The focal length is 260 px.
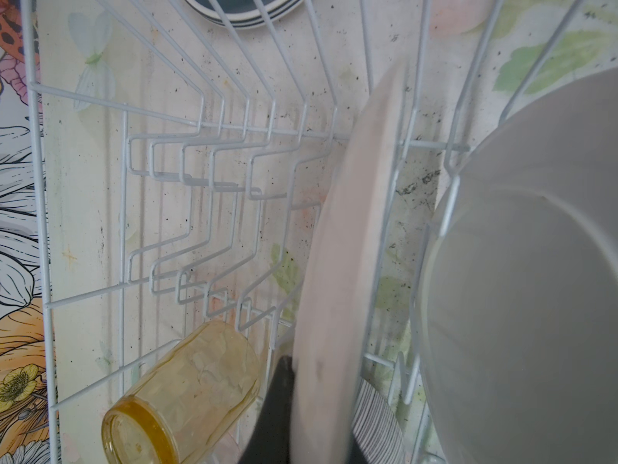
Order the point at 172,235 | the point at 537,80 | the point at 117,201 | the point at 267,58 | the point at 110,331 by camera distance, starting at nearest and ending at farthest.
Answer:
the point at 537,80, the point at 267,58, the point at 172,235, the point at 117,201, the point at 110,331

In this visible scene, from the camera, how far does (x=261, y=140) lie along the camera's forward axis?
23.1 centimetres

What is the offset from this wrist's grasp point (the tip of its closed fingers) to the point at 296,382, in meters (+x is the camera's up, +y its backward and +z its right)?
(0.011, 0.025, 0.000)

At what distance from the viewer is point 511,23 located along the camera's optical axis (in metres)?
0.16

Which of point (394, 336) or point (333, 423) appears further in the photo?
point (394, 336)

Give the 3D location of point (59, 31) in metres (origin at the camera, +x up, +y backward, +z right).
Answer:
(0.234, -0.307, -0.311)

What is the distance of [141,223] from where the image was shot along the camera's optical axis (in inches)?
11.95

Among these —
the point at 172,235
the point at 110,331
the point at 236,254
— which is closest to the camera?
the point at 236,254

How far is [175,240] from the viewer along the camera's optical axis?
28.3 cm

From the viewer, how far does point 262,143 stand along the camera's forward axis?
0.753 ft

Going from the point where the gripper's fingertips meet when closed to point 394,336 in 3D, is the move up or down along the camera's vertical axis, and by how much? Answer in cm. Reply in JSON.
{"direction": "down", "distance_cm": 3.1}

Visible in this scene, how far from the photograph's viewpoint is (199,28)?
0.776ft

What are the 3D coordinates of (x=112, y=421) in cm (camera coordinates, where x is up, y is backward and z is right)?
(-11.8, -17.5, -13.2)

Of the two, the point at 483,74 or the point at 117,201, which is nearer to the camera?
the point at 483,74

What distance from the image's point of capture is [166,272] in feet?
0.98

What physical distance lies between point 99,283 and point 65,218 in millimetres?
101

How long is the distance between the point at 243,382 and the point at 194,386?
44 mm

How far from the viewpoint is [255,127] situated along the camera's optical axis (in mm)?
231

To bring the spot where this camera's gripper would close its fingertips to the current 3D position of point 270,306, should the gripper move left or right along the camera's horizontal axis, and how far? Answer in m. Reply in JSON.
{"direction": "left", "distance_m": 0.034}

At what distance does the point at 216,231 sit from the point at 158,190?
3.40 inches

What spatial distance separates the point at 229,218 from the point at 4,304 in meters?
0.40

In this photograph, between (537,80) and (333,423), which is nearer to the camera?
(333,423)

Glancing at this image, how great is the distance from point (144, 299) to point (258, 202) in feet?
0.68

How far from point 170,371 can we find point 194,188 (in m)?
0.16

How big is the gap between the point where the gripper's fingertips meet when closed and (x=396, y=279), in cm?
13.3

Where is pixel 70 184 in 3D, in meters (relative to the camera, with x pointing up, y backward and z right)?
(0.060, -0.344, -0.325)

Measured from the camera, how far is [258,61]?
0.22 meters
